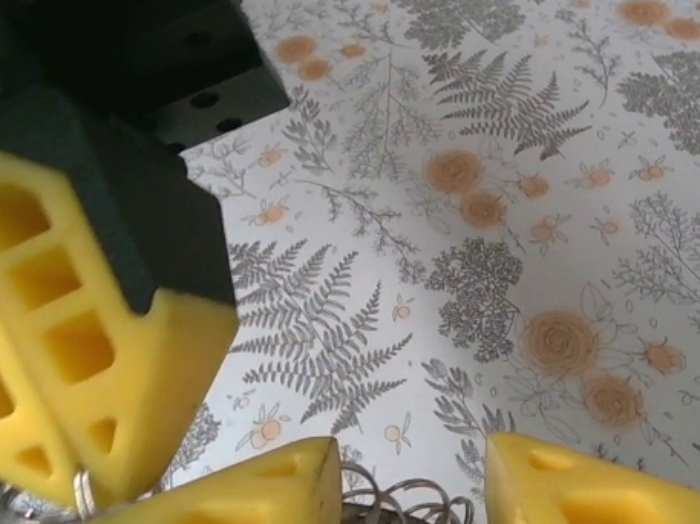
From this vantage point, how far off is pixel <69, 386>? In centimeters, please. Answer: 10.2 centimeters
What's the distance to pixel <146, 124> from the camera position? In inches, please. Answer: 5.6 inches
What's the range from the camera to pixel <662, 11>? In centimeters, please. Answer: 47.4 centimeters
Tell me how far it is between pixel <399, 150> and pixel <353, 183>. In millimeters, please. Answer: 43 millimeters
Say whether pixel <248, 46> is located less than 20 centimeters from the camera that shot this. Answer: Yes
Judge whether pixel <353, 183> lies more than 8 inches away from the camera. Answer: Yes
